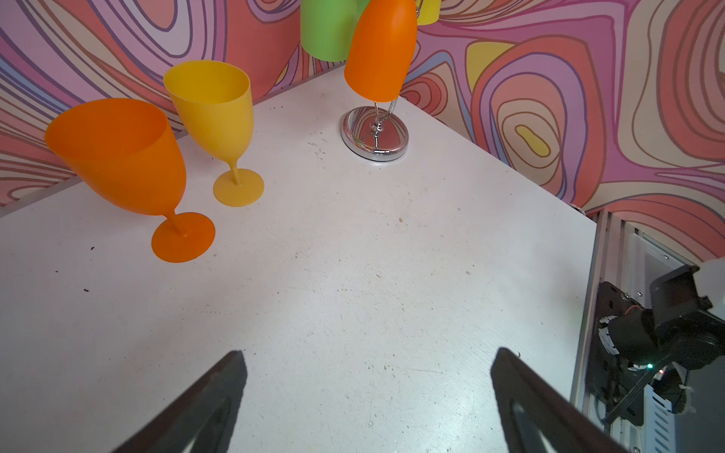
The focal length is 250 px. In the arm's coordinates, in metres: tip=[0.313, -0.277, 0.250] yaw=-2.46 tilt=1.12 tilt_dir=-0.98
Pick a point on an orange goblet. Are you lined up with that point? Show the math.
Orange goblet: pixel (111, 137)
Spot straight below the gripper: (321, 407)
Offset right in the image ≈ -0.232 m
Offset up in the image ≈ 0.196 m
Image right, in the arm's axes = (cos(yaw), sin(yaw)) = (cos(-2.46), sin(-2.46)) = (-0.777, -0.630)
Image up, in the arm's axes = (-sin(yaw), cos(yaw)) = (0.630, -0.777)
Move = offset right * image right + offset up * image up = -0.232 * (-0.777, -0.630) + 0.196 * (0.630, -0.777) = (0.304, -0.006) m
Goal = tip + move = (0.313, -0.277) + (0.304, -0.006) = (0.617, -0.283) m
Distance to move = sqrt(0.304^2 + (-0.006)^2) = 0.304 m
Lined up (within 0.02 m)? 0.304 >= 0.02, so no
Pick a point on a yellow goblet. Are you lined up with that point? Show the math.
Yellow goblet: pixel (210, 87)
Spot straight below the gripper: (321, 407)
Offset right in the image ≈ -0.174 m
Offset up in the image ≈ 0.296 m
Image right, in the arm's axes = (cos(yaw), sin(yaw)) = (cos(-2.46), sin(-2.46)) = (-0.777, -0.630)
Image up, in the arm's axes = (-sin(yaw), cos(yaw)) = (0.630, -0.777)
Move = offset right * image right + offset up * image up = -0.174 * (-0.777, -0.630) + 0.296 * (0.630, -0.777) = (0.322, -0.120) m
Goal = tip + move = (0.313, -0.277) + (0.322, -0.120) = (0.635, -0.397) m
Distance to move = sqrt(0.322^2 + (-0.120)^2) = 0.344 m
Lined up (within 0.02 m)? 0.344 >= 0.02, so no
